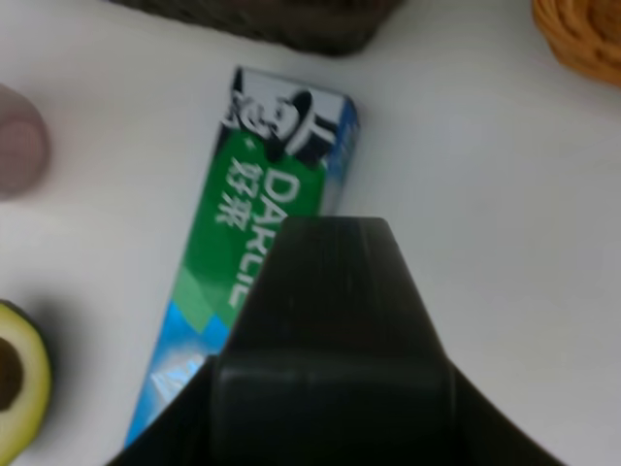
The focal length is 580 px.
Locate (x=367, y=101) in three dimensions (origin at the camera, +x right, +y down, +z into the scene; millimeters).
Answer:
(30, -72, 312)

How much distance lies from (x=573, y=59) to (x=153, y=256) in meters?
0.227

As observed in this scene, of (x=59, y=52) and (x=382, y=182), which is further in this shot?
(x=59, y=52)

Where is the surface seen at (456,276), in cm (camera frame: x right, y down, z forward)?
(7.5, 2.0, 29.9)

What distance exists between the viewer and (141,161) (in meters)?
0.331

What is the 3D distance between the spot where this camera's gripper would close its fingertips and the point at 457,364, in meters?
0.192

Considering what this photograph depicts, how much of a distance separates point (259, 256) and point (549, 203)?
0.483 ft

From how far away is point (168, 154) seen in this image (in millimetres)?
328

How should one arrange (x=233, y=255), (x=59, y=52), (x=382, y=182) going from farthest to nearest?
(x=59, y=52) → (x=382, y=182) → (x=233, y=255)

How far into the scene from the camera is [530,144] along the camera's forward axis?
0.298 meters

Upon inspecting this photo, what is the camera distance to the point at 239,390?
0.277 feet

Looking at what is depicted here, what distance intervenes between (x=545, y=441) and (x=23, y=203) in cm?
30.9

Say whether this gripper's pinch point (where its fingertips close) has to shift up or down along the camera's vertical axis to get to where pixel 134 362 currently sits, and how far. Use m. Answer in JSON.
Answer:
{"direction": "down", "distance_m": 0.038}

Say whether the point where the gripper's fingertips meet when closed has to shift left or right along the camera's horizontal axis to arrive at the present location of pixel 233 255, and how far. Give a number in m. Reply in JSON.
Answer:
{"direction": "left", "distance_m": 0.041}

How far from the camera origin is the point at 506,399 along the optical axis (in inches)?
11.46

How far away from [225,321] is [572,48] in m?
0.187

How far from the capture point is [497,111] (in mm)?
301

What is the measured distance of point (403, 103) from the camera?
30.9 centimetres

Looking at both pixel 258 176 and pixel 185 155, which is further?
pixel 185 155

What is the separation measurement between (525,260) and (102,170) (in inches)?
9.23

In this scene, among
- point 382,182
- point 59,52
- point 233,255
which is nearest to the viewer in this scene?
point 233,255

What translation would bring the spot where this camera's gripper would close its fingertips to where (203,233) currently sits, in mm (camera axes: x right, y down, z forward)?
(-56, -33, 161)

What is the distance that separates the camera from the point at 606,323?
28.7cm

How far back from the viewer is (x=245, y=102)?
0.920 ft

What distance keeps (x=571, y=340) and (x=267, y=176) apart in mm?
169

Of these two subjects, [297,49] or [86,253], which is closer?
[297,49]

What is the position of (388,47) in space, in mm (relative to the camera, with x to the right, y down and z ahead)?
(41, -101, 312)
